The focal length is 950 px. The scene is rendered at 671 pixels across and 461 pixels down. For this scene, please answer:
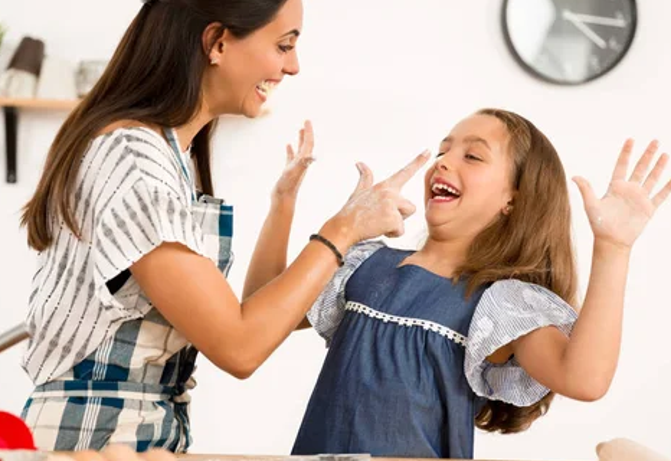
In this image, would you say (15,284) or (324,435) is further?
(15,284)

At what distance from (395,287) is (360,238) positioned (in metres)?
0.27

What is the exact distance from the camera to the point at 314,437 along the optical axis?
5.01 feet

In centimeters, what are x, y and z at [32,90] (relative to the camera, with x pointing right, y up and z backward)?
(-90, 42, -286)

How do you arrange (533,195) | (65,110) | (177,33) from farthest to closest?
(65,110) > (533,195) > (177,33)

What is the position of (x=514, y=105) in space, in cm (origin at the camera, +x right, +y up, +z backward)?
(57, 40, -305)

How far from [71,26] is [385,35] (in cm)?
97

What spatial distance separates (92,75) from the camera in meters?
2.86

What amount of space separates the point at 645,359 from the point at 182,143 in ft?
6.83

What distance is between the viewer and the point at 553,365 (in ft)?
4.40

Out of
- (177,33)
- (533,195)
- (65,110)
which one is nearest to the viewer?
(177,33)

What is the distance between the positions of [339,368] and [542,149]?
567mm

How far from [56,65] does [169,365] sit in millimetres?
1770

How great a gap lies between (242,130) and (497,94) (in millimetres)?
819

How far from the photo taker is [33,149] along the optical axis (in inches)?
116

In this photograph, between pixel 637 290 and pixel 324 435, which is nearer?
pixel 324 435

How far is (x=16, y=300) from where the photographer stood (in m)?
2.91

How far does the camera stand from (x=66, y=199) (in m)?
1.27

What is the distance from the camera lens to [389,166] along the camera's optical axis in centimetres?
302

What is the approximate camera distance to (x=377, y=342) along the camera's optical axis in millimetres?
1540

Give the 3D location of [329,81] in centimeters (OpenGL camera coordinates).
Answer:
(-2, 47, -303)

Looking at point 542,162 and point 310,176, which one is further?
point 310,176

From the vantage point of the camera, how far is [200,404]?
295 centimetres
